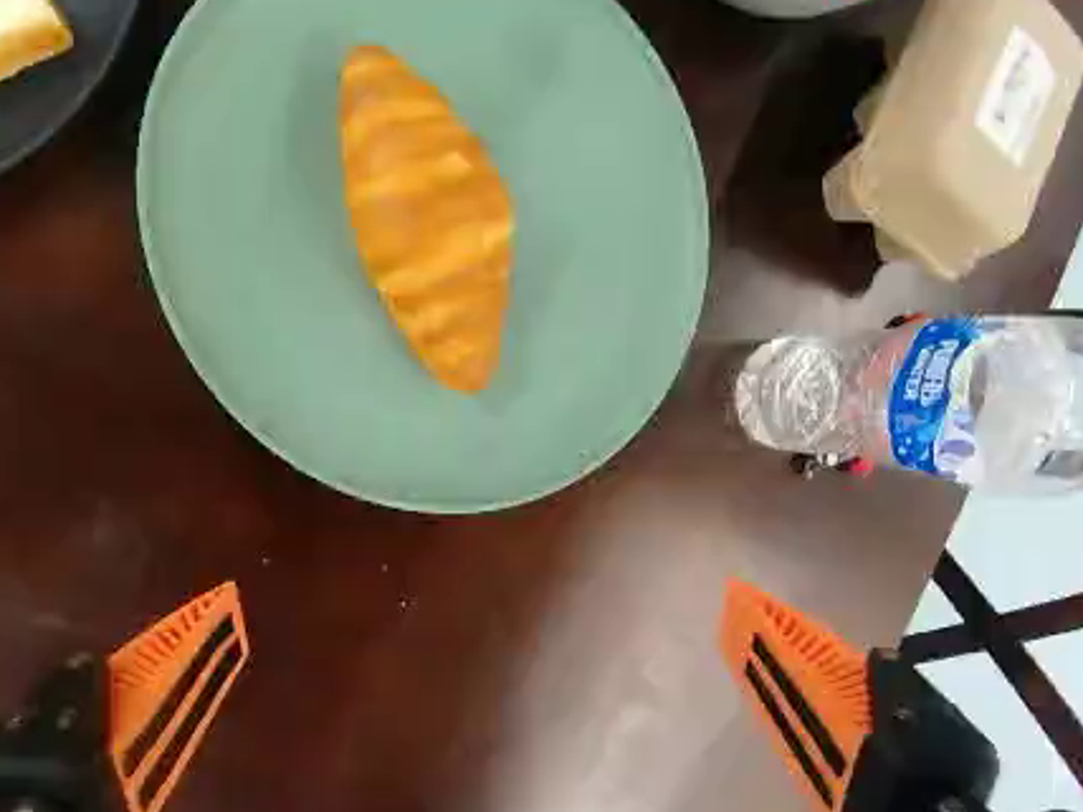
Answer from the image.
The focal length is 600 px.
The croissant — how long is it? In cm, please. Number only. 13.7
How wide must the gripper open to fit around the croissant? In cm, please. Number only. 6.5
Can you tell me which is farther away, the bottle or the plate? plate
